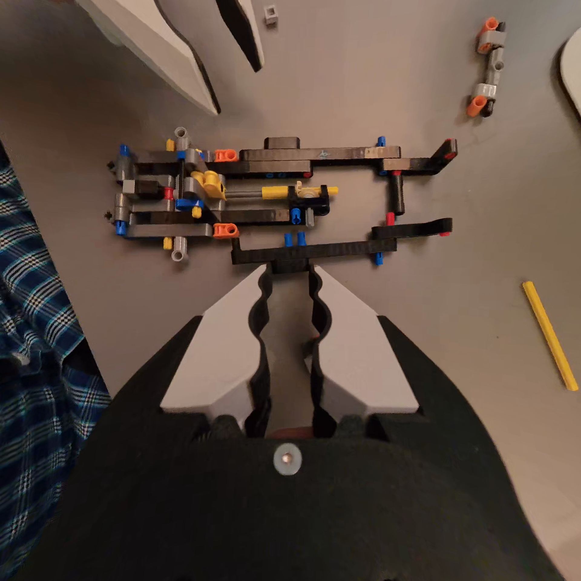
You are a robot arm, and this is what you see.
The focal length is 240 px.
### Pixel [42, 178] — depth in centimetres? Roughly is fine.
16 centimeters

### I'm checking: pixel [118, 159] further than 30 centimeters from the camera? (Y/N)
N

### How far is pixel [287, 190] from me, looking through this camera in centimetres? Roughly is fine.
15 centimeters

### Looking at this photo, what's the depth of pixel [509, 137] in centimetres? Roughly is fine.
16 centimeters

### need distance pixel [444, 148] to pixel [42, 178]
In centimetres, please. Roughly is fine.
26 centimeters

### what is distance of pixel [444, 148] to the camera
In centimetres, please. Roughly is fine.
14 centimeters

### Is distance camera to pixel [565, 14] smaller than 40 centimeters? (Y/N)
Y

